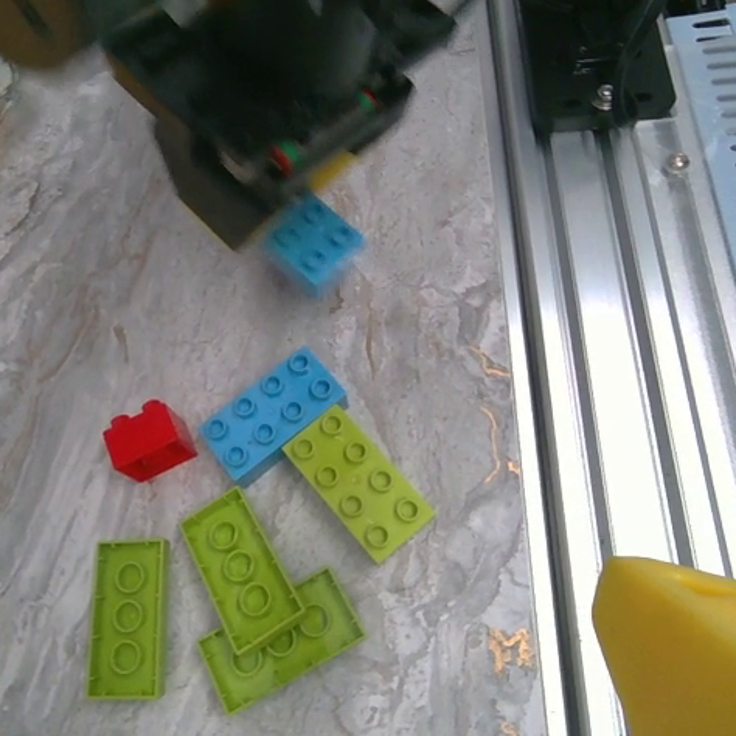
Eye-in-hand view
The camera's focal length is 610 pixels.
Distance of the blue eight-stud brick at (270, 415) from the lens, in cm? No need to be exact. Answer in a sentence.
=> Relative to the camera, the blue eight-stud brick at (270, 415) sits at a depth of 27 cm.
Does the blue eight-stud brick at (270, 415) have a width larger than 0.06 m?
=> nope
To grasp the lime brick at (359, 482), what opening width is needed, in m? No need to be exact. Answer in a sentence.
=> Side to side, the width of the lime brick at (359, 482) is about 0.03 m.
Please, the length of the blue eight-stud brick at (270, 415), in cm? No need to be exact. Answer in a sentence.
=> At its longest, the blue eight-stud brick at (270, 415) measures roughly 6 cm.
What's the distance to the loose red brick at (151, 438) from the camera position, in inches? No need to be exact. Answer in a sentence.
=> The camera sees the loose red brick at (151, 438) at a depth of 11 in.
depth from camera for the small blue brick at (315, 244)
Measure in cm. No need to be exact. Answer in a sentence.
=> Looking through the camera, the small blue brick at (315, 244) is about 27 cm away.
